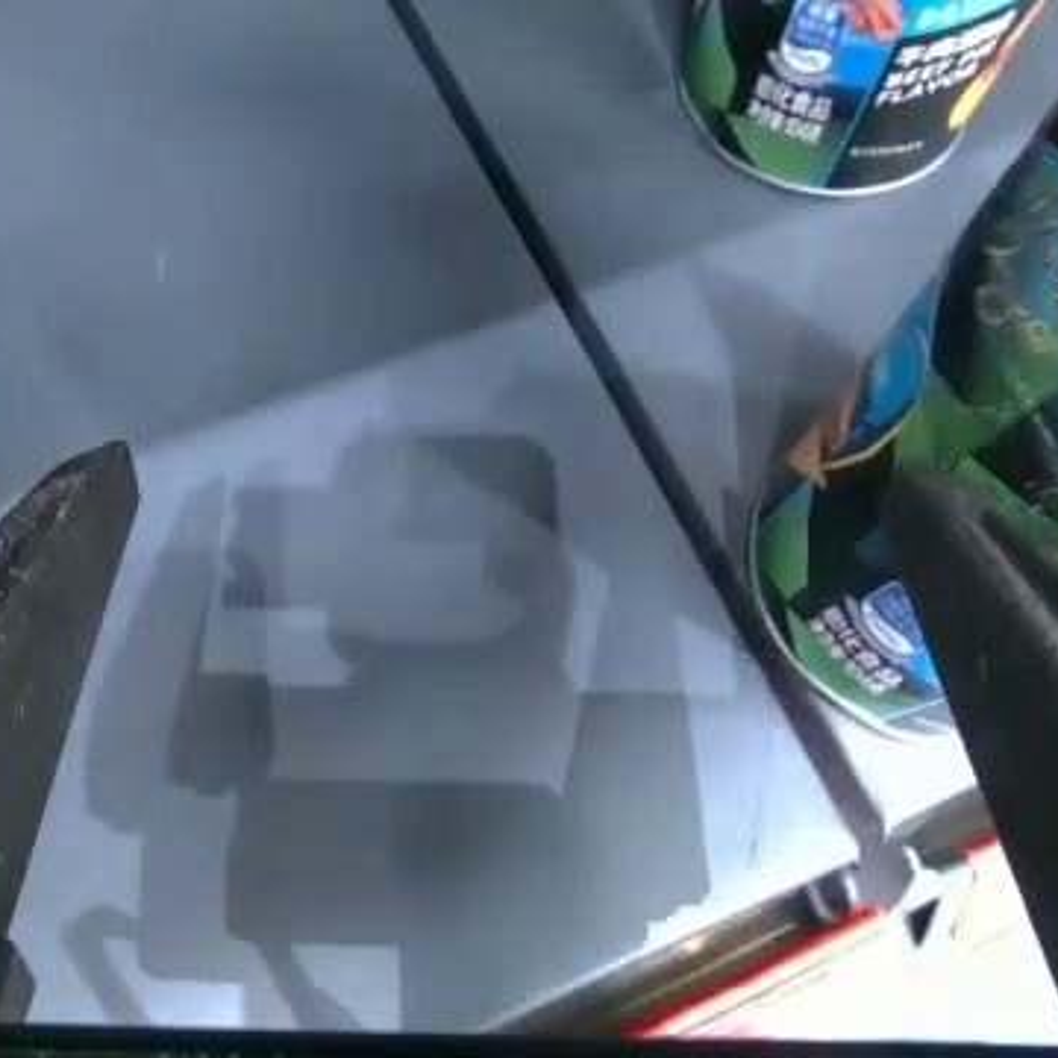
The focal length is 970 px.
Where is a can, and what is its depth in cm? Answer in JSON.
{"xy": [833, 86], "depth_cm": 19.6}
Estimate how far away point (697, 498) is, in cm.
19.1
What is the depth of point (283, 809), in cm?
16.8
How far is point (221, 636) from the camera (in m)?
0.179
